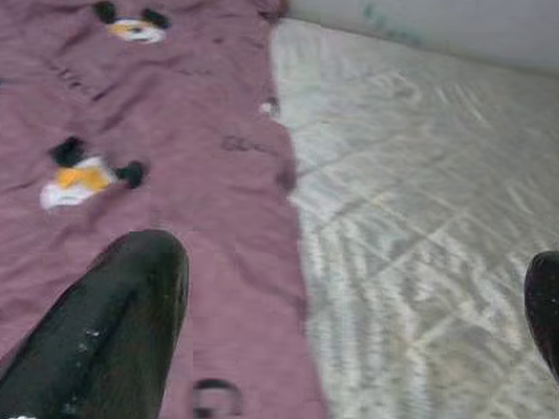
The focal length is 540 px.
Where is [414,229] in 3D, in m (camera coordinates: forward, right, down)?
(0.738, 0.188, 0.028)

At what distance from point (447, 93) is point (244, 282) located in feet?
2.678

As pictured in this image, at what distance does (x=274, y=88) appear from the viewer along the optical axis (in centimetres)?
96.9

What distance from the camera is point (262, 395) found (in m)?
0.453

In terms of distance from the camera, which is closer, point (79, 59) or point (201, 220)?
point (201, 220)

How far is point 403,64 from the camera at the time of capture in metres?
1.254

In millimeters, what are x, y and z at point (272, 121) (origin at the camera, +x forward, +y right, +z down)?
(835, -10, -134)

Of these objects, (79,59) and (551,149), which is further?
(551,149)

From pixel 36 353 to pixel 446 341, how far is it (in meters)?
0.575

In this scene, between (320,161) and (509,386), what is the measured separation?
42.5 centimetres

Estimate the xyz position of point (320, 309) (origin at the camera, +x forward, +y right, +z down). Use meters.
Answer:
(0.587, 0.045, 0.109)

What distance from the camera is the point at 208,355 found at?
480 millimetres

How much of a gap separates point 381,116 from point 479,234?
0.335m

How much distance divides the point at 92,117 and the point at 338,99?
0.458 m

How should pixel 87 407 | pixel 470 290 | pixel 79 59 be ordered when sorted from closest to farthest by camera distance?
1. pixel 87 407
2. pixel 470 290
3. pixel 79 59

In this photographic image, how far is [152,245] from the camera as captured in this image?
3.66 inches

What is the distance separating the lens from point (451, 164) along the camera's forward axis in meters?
0.911

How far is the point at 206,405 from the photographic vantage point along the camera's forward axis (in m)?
0.439

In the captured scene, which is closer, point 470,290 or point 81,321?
point 81,321

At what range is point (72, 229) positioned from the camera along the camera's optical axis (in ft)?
1.896

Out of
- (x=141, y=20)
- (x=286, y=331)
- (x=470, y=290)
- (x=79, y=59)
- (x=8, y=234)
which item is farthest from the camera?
(x=141, y=20)

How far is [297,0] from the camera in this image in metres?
1.329
